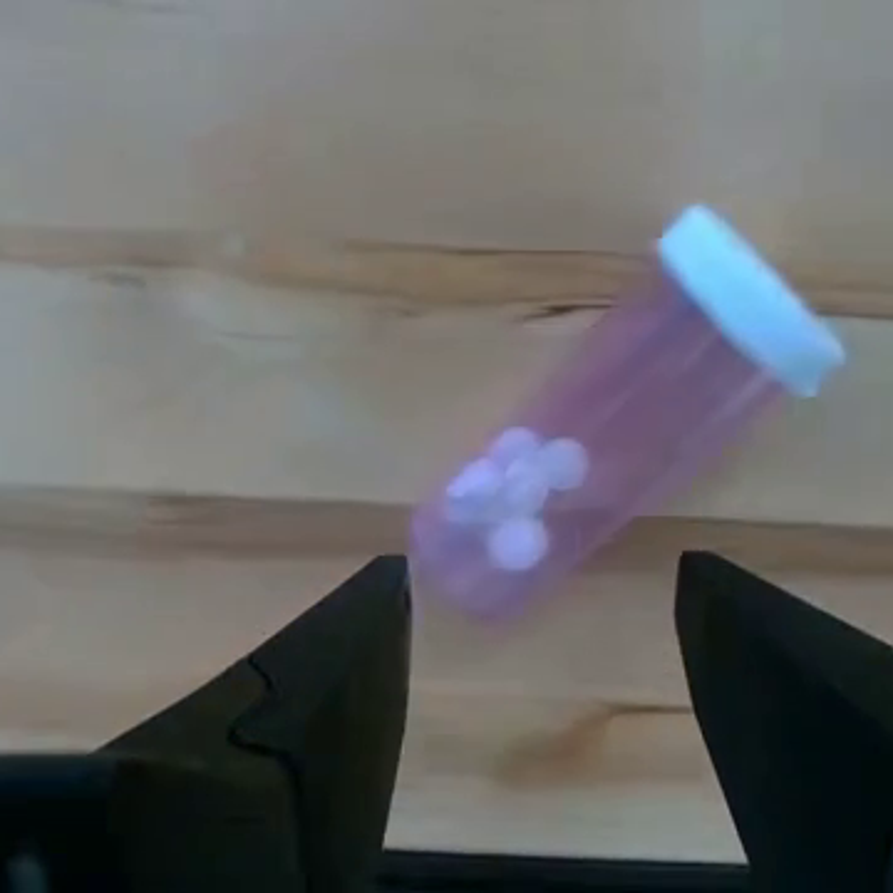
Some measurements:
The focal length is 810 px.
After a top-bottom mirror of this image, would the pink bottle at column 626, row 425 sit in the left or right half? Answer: right
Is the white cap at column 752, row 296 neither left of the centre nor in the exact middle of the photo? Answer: yes
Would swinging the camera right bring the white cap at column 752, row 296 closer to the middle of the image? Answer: yes
